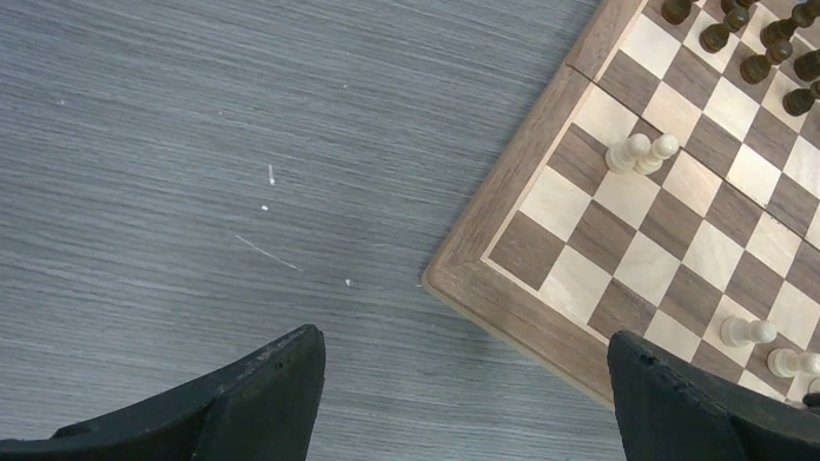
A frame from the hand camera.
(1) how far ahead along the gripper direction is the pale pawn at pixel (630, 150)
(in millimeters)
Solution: approx. 131 millimeters
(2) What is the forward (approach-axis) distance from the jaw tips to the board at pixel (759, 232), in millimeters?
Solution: approx. 127 millimeters
